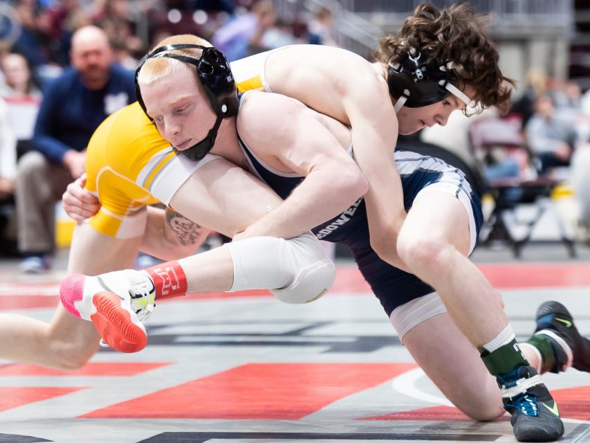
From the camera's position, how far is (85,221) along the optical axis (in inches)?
246

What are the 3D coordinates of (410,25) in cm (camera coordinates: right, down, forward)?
(32, -54, 571)

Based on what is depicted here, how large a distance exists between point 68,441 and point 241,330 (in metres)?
4.40

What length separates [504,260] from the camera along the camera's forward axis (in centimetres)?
1616

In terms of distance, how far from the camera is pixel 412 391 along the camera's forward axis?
6479 mm

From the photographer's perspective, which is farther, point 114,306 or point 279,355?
point 279,355

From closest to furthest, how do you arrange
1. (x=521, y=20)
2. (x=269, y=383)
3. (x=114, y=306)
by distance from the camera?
1. (x=114, y=306)
2. (x=269, y=383)
3. (x=521, y=20)

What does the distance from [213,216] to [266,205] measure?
0.19 metres

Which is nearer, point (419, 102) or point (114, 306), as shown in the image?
point (114, 306)

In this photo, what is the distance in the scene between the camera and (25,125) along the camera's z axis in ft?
61.4

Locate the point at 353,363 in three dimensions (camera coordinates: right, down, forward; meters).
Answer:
(0.21, 0.52, 7.54)

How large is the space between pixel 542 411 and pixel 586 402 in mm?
985

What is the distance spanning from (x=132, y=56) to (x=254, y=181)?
17.0m

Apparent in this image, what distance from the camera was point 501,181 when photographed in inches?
680

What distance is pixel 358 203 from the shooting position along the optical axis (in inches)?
221

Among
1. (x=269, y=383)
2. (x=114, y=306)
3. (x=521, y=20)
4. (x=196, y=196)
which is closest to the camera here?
(x=114, y=306)

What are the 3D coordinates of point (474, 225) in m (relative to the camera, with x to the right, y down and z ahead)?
(0.48, 0.01, 5.50)

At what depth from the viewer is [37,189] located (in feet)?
52.2

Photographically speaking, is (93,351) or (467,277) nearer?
(467,277)

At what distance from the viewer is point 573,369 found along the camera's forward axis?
285 inches

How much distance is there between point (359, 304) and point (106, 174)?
17.7 ft

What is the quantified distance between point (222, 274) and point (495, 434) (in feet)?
2.80

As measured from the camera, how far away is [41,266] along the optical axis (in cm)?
1574
